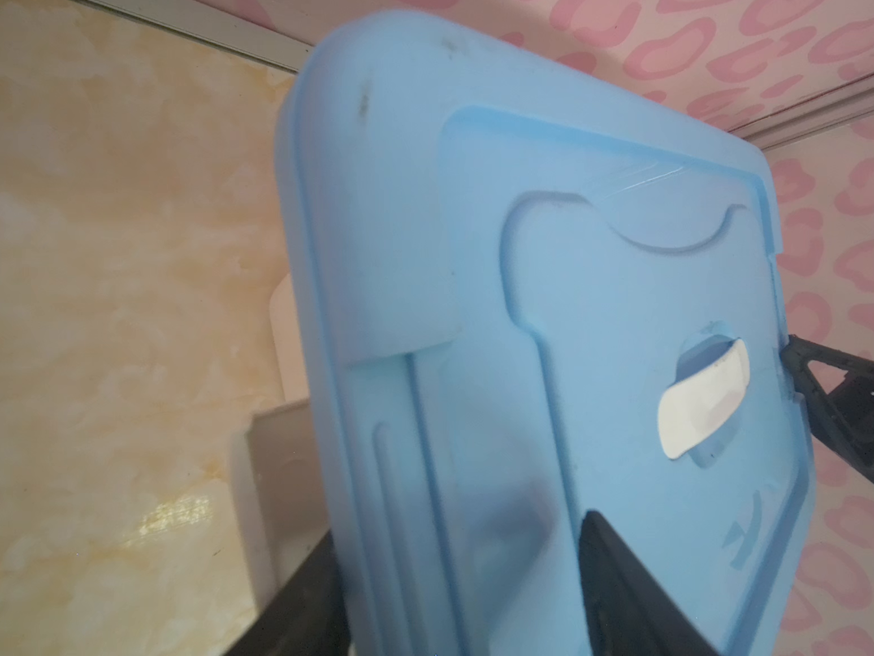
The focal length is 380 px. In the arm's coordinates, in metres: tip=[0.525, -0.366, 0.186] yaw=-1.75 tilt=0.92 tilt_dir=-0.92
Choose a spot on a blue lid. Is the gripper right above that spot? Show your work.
Blue lid: at (534, 237)
Spot straight below the gripper: (465, 535)
Offset right in the image ~ 0.011 m
Offset up in the image ~ 0.071 m
Image right, in the arm's axes = (cos(yaw), sin(yaw)) = (cos(-1.75), sin(-1.75)) = (-0.178, -0.984)
Image up, in the arm's axes = (-sin(yaw), cos(yaw)) = (0.984, -0.178)
Move = offset right * image right + offset up * image up = 0.011 * (-0.178, -0.984) + 0.071 * (0.984, -0.178) = (0.068, -0.023) m
Target = tip + move = (0.525, -0.366) + (0.068, -0.023) = (0.593, -0.389) m
Length of the move = sqrt(0.068**2 + (-0.023)**2) = 0.072 m
Lined up (within 0.02 m)? 0.072 >= 0.02, so no
